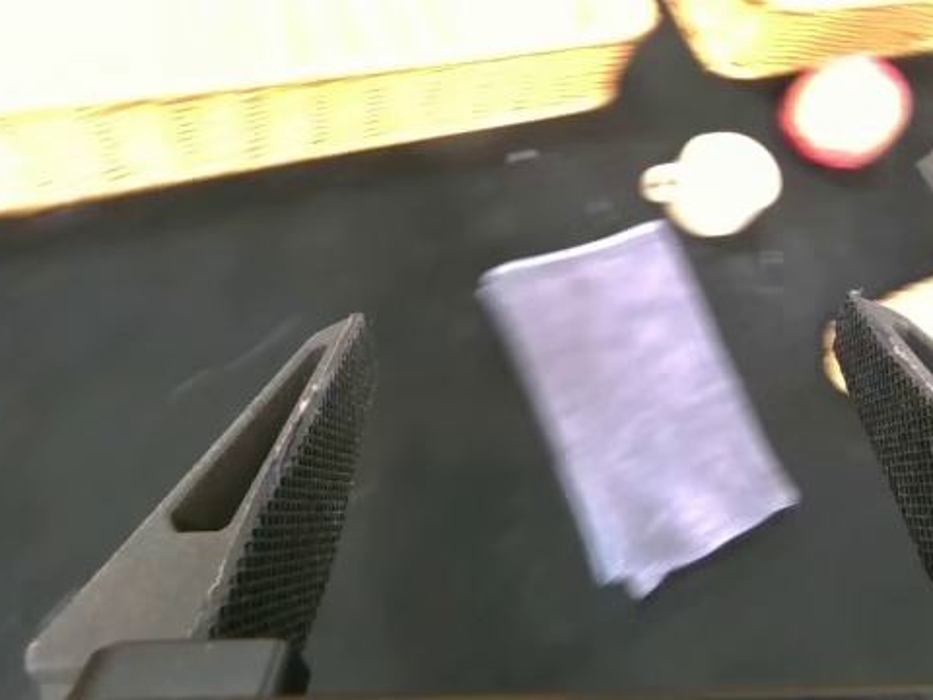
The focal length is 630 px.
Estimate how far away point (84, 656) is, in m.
0.062
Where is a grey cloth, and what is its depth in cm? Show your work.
Pixel: (675, 479)
Edges: (562, 251), (705, 552)
Size in pixels = √((705 − 562)² + (552 − 251)²) = 333 px
True size ≈ 17.7 cm
Distance = focal length × true size ÷ size in pixels = 630 × 17.7 ÷ 333 = 33.5 cm
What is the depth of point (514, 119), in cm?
38.3
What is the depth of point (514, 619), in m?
0.285
